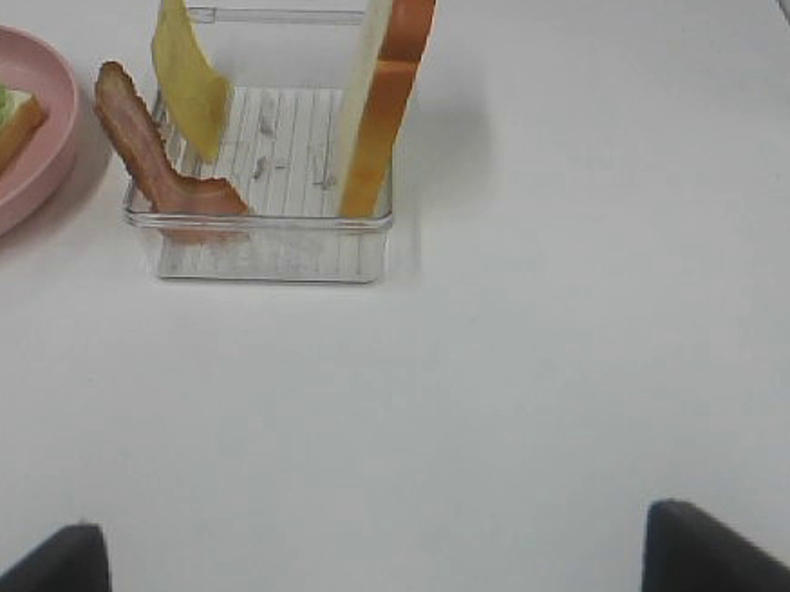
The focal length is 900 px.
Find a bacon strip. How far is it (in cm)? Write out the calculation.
Position in the image: (172, 192)
Opposite edges: (94, 90), (209, 215)
Size in the image = √((209 − 94)² + (215 − 90)²) = 170 px
Real size ≈ 8.0 cm
Depth = focal length × real size / size in the image = 900 × 8.0 / 170 = 42.4 cm
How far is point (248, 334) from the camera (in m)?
0.453
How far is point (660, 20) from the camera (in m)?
0.632
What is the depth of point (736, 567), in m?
0.097
